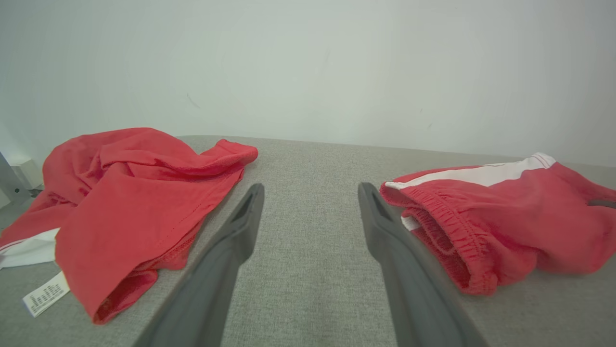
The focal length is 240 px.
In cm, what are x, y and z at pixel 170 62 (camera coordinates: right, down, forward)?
(-31.9, -28.2, 52.2)

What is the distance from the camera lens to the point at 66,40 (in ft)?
1.64

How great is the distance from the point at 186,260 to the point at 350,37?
20.04 inches

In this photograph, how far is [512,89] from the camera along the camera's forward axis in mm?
512

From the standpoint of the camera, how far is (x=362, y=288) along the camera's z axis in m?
0.19

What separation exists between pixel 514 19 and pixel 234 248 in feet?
2.23

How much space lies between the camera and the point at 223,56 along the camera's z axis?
0.51 metres

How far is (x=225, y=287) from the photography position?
0.234ft

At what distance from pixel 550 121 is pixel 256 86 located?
0.73 meters

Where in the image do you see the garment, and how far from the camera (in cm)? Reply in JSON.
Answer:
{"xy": [506, 227], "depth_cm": 17.9}

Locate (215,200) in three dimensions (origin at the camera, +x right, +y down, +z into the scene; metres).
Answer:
(-0.097, 0.017, 0.242)

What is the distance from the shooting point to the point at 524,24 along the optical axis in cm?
44.5

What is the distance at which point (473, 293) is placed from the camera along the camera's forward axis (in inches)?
6.84

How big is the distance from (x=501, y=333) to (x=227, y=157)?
31.2 centimetres

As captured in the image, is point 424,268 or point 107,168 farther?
point 107,168

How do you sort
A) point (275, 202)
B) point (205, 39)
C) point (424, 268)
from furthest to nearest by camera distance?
point (205, 39), point (275, 202), point (424, 268)

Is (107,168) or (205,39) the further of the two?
(205,39)

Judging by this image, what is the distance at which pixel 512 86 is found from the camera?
508 millimetres
